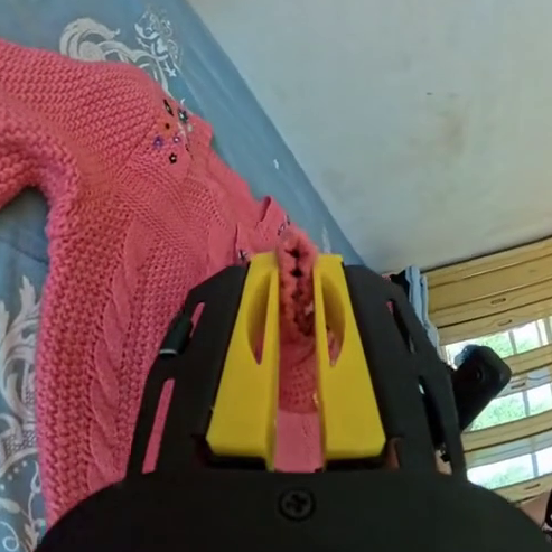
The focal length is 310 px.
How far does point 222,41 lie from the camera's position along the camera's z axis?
492mm

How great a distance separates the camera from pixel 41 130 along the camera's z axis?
14.3 cm

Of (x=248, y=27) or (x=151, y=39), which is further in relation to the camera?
(x=248, y=27)

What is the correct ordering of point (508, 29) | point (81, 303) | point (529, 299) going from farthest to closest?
point (529, 299), point (508, 29), point (81, 303)

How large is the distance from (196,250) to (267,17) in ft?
1.543

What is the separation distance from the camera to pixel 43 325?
0.527ft

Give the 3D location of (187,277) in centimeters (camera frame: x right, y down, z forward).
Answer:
(-8.3, 0.1, 28.9)

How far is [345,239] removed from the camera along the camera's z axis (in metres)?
1.227

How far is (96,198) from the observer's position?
0.199 m

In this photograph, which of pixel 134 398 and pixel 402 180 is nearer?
pixel 134 398

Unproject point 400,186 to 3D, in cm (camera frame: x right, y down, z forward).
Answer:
(41.8, -30.2, 98.0)

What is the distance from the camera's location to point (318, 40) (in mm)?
510

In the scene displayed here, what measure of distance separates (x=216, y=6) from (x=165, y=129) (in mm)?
373

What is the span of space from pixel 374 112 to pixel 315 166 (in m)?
0.229

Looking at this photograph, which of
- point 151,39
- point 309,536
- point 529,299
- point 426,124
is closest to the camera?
point 309,536

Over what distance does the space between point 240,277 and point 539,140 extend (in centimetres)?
119.6

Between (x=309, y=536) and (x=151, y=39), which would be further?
(x=151, y=39)

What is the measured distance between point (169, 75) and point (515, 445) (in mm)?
2049

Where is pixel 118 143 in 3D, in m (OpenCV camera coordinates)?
(-0.131, -0.107, 0.227)

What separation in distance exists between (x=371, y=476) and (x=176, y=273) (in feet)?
0.831

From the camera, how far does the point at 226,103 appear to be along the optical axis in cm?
47.2

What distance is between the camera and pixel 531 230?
1368mm

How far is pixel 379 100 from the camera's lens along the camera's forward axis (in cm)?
65.4
